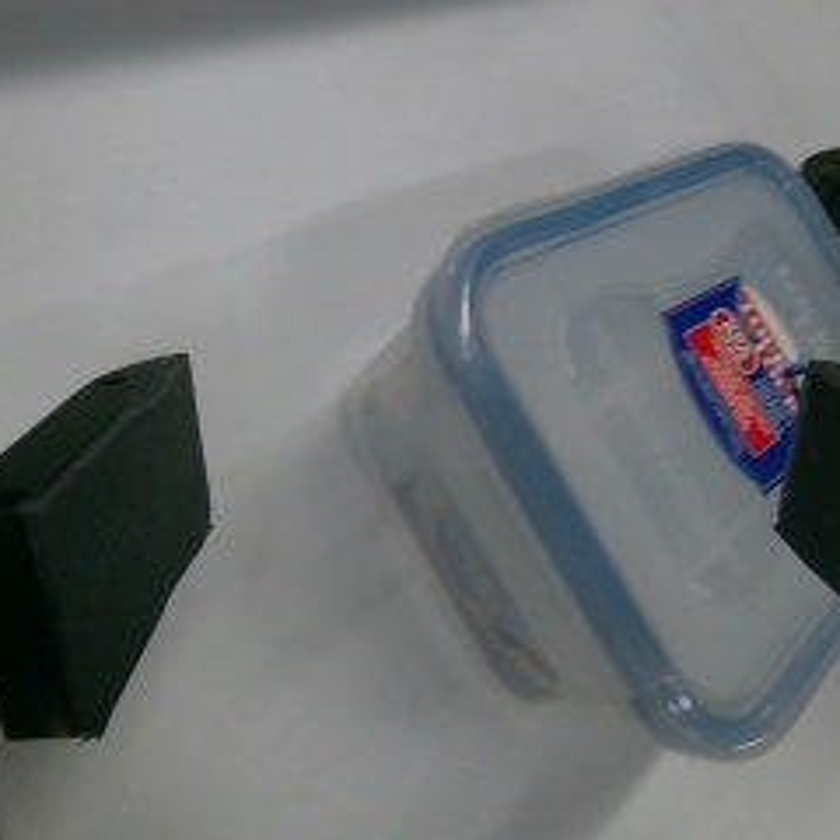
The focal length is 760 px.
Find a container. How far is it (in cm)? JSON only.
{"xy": [575, 404], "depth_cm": 11.7}
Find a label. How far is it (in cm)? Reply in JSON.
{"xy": [736, 348], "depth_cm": 14.2}
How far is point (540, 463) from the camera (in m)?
0.11
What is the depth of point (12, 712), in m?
0.07
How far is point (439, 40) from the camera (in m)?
0.21
